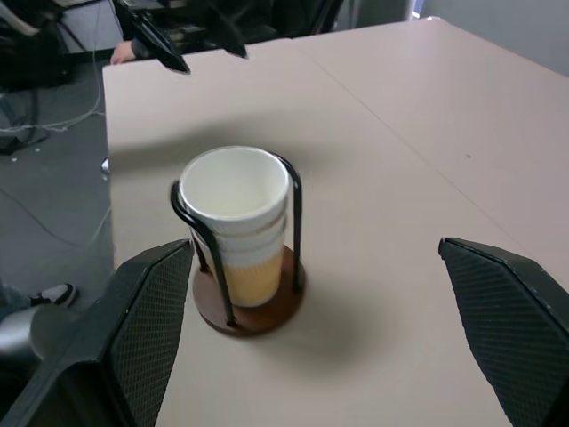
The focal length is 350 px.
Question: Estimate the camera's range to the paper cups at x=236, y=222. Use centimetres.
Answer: 21.0 cm

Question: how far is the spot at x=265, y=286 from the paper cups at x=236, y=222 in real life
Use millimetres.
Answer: 91 mm

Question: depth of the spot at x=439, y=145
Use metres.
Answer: 0.470 m

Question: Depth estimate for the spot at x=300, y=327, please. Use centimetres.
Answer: 29.3 cm

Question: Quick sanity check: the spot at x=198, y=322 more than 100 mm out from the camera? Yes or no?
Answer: Yes

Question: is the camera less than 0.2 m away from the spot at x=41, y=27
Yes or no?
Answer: No

